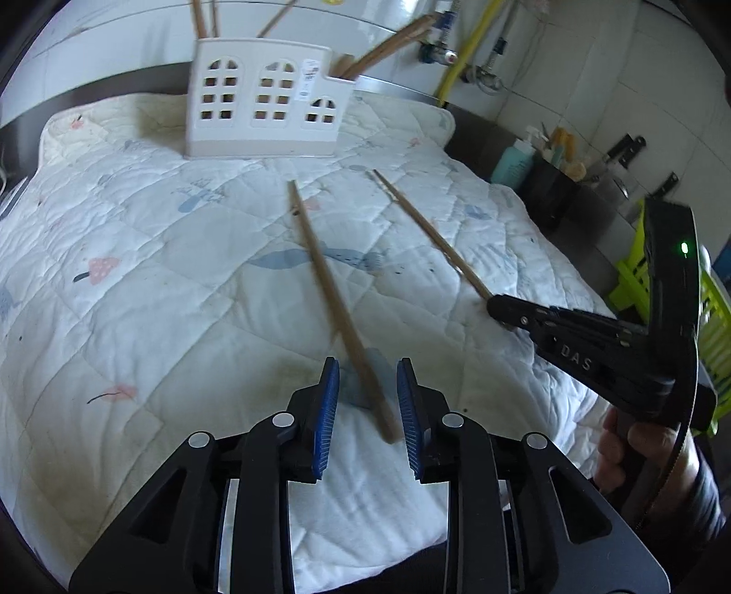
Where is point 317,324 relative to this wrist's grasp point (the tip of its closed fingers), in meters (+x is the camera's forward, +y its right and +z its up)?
(0.022, -0.027, 0.019)

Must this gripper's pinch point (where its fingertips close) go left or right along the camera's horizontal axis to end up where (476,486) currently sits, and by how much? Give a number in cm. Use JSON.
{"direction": "right", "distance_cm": 2.5}

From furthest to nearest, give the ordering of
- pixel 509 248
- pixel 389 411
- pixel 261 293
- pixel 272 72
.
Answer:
pixel 509 248
pixel 272 72
pixel 261 293
pixel 389 411

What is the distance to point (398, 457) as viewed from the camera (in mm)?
112

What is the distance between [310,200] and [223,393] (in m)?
0.182

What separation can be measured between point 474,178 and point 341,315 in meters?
0.424

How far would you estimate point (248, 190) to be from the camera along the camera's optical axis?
0.224 metres

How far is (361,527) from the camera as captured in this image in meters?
0.085

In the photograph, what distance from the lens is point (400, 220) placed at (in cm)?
25.8

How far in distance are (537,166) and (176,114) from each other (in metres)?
0.645

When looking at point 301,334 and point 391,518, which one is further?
point 301,334

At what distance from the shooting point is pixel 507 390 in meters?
0.153

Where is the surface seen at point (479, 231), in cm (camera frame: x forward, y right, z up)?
(29.8, 12.7, 7.3)

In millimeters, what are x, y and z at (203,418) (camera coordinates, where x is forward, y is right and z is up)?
(98, -71, -53)

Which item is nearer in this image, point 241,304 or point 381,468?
point 381,468

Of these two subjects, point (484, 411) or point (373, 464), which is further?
point (484, 411)

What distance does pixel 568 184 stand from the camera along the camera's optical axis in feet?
1.317

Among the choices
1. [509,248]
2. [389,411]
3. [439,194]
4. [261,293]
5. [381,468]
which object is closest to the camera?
[381,468]

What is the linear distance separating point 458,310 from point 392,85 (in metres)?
0.443

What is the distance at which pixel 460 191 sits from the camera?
0.376 meters

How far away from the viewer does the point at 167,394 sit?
0.098 meters

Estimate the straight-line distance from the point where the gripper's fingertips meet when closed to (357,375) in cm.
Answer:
1.0

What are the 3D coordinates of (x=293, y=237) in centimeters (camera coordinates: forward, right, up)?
(19.6, -5.4, 4.2)

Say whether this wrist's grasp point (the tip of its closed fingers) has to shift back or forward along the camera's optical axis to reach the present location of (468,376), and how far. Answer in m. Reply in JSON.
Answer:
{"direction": "forward", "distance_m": 0.025}

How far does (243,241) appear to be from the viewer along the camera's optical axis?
0.586 feet

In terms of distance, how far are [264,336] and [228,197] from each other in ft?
0.471
